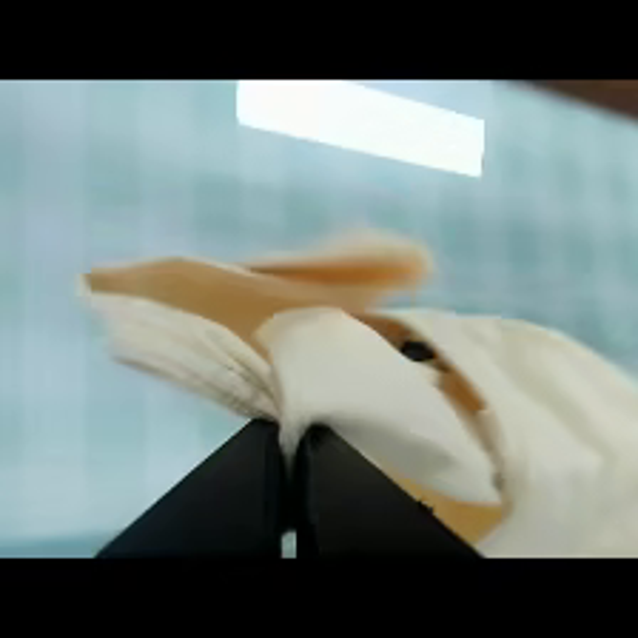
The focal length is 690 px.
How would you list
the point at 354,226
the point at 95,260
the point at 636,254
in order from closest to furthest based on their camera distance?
the point at 95,260, the point at 354,226, the point at 636,254

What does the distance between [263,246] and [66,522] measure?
0.235 meters

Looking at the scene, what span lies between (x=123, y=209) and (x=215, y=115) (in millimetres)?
104

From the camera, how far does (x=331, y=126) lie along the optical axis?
568mm

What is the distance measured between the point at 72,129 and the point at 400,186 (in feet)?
0.876

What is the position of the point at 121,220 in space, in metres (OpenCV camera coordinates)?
(-0.120, -0.075, 0.467)

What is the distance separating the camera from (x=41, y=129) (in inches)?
17.65

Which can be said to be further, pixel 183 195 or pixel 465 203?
pixel 465 203

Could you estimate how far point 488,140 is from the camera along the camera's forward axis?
0.634 meters

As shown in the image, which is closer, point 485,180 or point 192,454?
point 192,454

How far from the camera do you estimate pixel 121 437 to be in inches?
17.64

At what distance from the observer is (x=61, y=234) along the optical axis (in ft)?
1.471

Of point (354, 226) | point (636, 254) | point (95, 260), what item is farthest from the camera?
point (636, 254)

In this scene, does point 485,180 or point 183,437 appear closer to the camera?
point 183,437

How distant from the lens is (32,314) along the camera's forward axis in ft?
1.426

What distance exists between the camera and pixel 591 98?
2.423ft

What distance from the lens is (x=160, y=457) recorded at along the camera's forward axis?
1.499 ft

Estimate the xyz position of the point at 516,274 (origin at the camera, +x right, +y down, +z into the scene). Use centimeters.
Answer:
(20.1, -5.1, 62.6)

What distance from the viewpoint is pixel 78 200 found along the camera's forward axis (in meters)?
0.456

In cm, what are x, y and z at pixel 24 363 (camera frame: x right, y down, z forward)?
(-17.1, 2.1, 42.9)

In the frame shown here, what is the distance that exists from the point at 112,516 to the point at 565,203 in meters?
0.508

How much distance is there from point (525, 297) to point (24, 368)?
43.1cm
